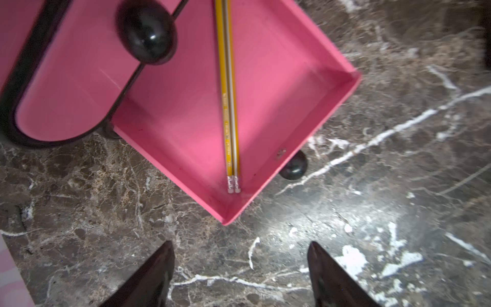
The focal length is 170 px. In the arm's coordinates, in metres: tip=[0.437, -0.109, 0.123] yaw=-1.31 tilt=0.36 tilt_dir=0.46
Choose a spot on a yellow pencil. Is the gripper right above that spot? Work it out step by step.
Yellow pencil: pixel (227, 151)
Where the gripper would land: (245, 202)
Error right in the picture ≈ -0.019 m
Error up in the picture ≈ 0.041 m
Picture right, in the arm's axes = (cos(yaw), sin(yaw)) = (cos(-1.31), sin(-1.31)) = (0.258, -0.966)
Picture up, in the arm's axes = (-sin(yaw), cos(yaw)) = (0.966, 0.258)
Move = error right * picture right + error up * picture up = -0.019 * (0.258, -0.966) + 0.041 * (0.966, 0.258) = (0.035, 0.029) m
Goal = tip + move = (0.437, -0.109) + (0.035, 0.029) = (0.472, -0.080) m
Distance to move = sqrt(0.035^2 + 0.029^2) = 0.045 m
Lined up (within 0.02 m)? 0.045 >= 0.02, so no
